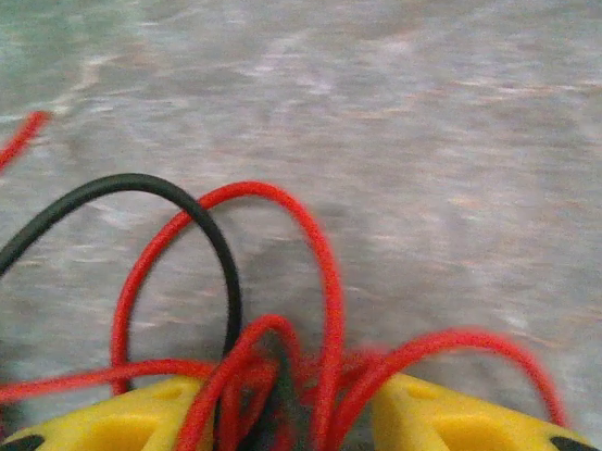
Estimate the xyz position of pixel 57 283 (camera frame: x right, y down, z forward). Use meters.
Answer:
(-0.058, 0.014, 0.100)

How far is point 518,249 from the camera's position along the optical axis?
0.100 metres

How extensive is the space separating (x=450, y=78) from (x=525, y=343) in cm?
6.5

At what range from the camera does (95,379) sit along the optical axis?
95 millimetres

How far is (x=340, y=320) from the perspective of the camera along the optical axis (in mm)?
93

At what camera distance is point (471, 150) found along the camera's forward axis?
0.101 metres

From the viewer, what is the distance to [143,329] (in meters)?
0.099

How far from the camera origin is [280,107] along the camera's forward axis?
10.3 centimetres

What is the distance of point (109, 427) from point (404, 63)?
0.323ft

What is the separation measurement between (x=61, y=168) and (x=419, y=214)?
0.087 metres

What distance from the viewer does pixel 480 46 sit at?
10.3cm

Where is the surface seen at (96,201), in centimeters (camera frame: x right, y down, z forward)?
(-4.9, -0.6, 10.1)

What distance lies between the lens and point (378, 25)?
10.4cm

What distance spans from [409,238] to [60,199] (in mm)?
80

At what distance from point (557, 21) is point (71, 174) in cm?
12.4

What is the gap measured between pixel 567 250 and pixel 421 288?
0.117 ft

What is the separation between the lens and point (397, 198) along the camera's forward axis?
0.331ft

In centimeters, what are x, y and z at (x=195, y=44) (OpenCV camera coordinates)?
(-2.6, -4.4, 10.4)
